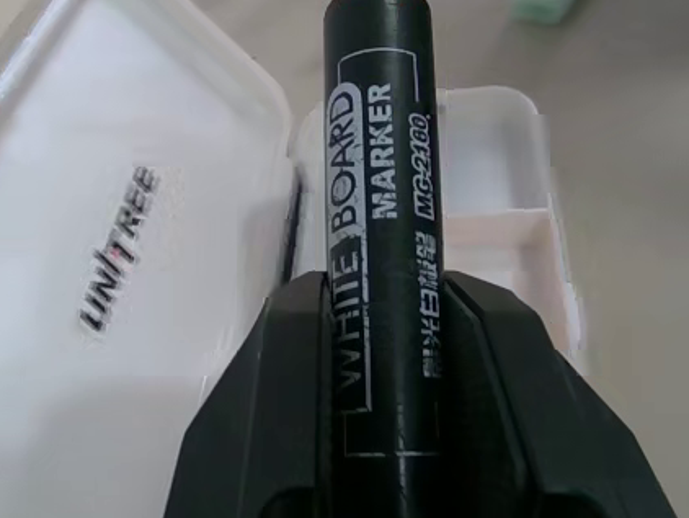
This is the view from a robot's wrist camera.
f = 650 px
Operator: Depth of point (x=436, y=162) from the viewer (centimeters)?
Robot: Estimated at 10.0 cm.
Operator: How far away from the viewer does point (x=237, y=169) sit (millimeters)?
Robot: About 196 mm.
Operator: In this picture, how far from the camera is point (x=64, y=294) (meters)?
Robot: The camera is 0.138 m from point (x=64, y=294).
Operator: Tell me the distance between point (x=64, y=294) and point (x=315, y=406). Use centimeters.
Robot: ~9.2 cm
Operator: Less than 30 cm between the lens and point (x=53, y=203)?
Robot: Yes.
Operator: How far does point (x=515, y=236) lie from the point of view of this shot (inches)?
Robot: Approximately 7.8 in.
